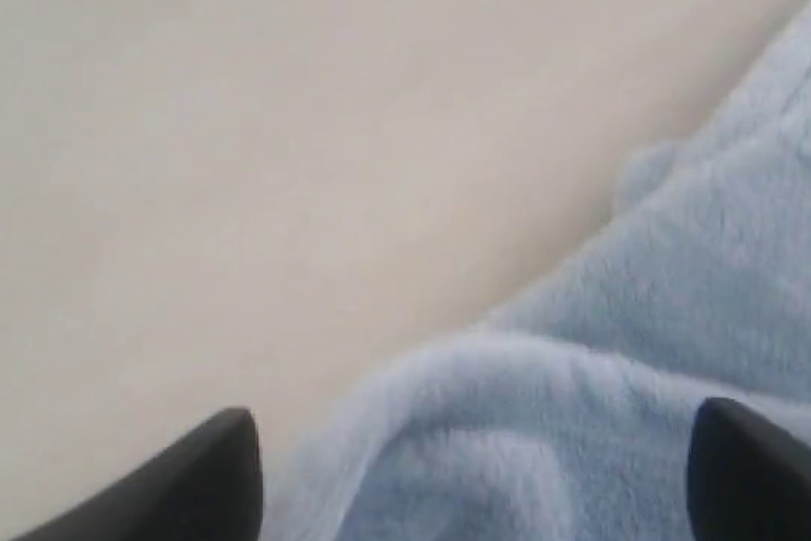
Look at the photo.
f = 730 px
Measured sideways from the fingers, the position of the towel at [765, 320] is 7.4 centimeters to the right.
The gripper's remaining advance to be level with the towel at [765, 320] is 7.7 centimeters.
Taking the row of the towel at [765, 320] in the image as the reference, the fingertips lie below it.
